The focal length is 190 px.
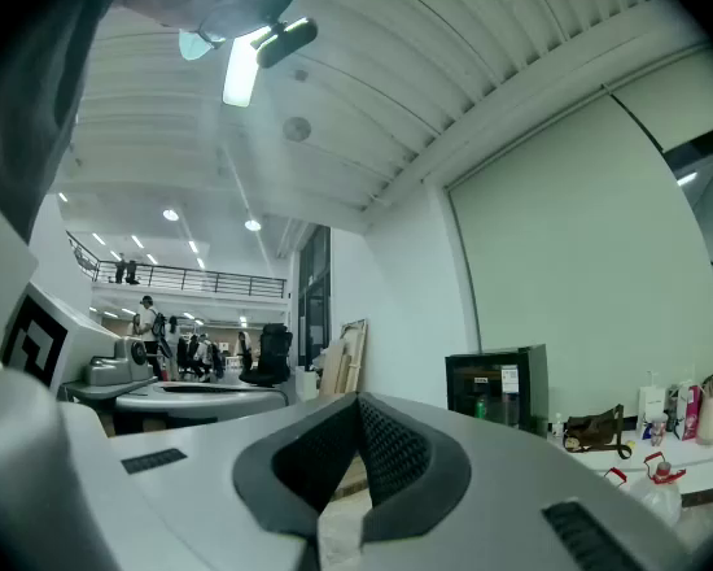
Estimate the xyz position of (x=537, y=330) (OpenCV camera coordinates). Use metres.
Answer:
(1.190, 0.274, 0.983)

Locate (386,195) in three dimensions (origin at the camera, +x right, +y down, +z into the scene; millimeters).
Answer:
(362, -1091, 2249)

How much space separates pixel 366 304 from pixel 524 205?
1.963 meters

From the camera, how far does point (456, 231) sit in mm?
1645

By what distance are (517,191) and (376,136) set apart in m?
1.322

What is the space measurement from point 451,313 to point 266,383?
2.117 metres

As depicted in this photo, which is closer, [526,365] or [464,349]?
[526,365]

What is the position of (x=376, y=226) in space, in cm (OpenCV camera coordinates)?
(26.3, -78.4, 253.9)

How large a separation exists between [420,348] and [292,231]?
611.5 cm

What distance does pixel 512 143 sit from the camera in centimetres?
116.9

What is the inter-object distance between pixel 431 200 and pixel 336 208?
122.4cm

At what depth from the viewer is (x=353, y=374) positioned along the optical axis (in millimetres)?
2196

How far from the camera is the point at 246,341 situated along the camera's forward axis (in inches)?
129.82

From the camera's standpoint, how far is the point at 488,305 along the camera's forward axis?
1.327 meters

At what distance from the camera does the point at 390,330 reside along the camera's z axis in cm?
203.5

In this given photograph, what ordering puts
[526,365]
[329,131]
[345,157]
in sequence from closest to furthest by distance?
[526,365] → [329,131] → [345,157]

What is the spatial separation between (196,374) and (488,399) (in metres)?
5.861

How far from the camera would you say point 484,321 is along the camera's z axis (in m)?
1.334

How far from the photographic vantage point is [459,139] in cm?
138.8

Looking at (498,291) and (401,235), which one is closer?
(498,291)

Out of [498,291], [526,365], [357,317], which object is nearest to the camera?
[526,365]

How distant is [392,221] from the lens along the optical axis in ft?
7.440
